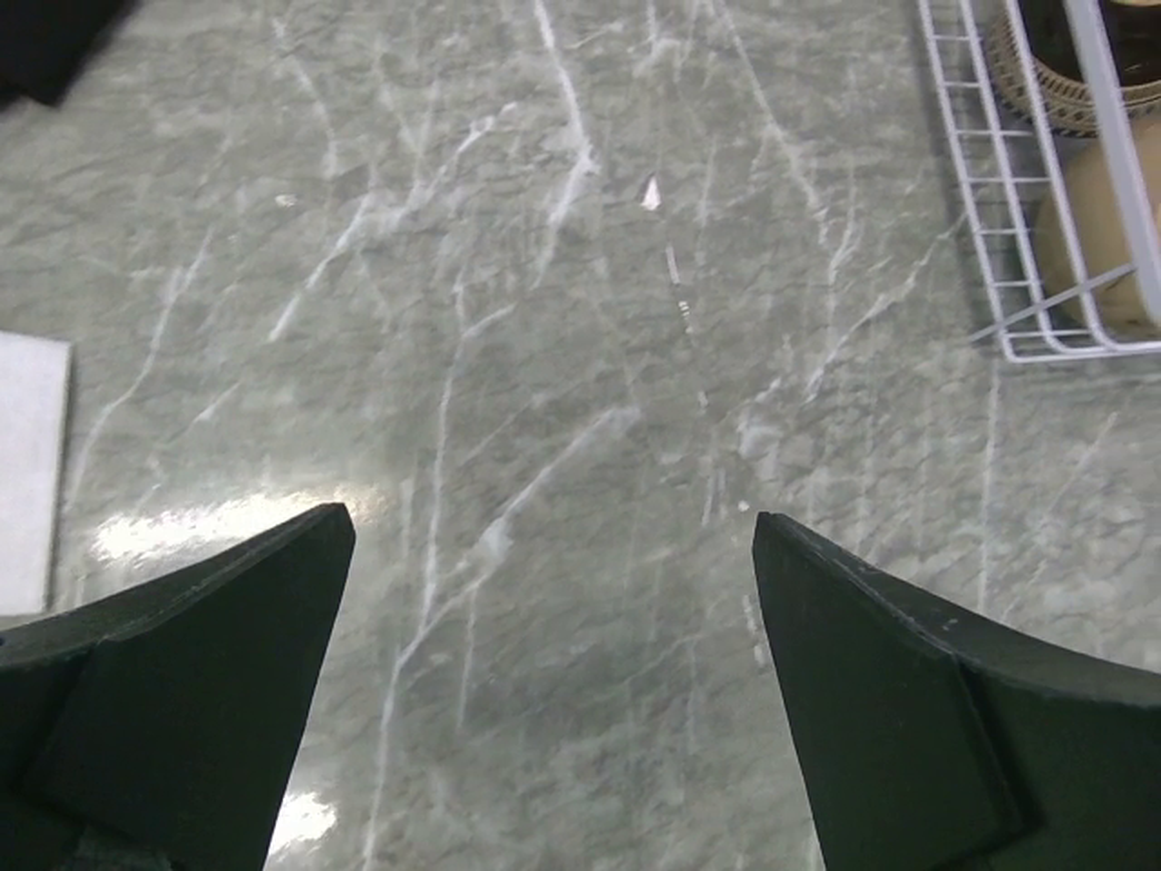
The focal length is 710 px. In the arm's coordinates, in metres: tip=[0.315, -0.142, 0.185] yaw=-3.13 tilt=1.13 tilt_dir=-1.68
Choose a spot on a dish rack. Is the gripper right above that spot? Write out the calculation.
Dish rack: at (1002, 162)
Going straight down, the gripper lands at: (469, 566)
Offset right in the image ≈ 0.255 m
Offset up in the image ≈ 0.207 m
Image right, in the arm's axes = (cos(yaw), sin(yaw)) = (cos(-3.13), sin(-3.13)) = (-1.000, -0.012)
Image up, in the arm's axes = (-sin(yaw), cos(yaw)) = (0.012, -1.000)
Move = offset right × image right + offset up × image up = 0.255 × (-1.000, -0.012) + 0.207 × (0.012, -1.000) = (-0.253, -0.210) m
Goal = tip + move = (0.315, -0.142) + (-0.253, -0.210) = (0.062, -0.352) m
Distance to move = √((-0.253)² + (-0.210)²) = 0.329 m
Lined up (within 0.02 m)? 0.329 ≥ 0.02, so no
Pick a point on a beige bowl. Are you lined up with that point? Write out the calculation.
Beige bowl: at (1085, 176)
Going straight down, the gripper lands at: (469, 566)
Offset right in the image ≈ 0.283 m
Offset up in the image ≈ 0.191 m
Image right, in the arm's axes = (cos(yaw), sin(yaw)) = (cos(-3.13), sin(-3.13)) = (-1.000, -0.012)
Image up, in the arm's axes = (-sin(yaw), cos(yaw)) = (0.012, -1.000)
Move = offset right × image right + offset up × image up = 0.283 × (-1.000, -0.012) + 0.191 × (0.012, -1.000) = (-0.281, -0.194) m
Goal = tip + move = (0.315, -0.142) + (-0.281, -0.194) = (0.034, -0.336) m
Distance to move = √((-0.281)² + (-0.194)²) = 0.341 m
Lined up (within 0.02 m)? 0.341 ≥ 0.02, so no
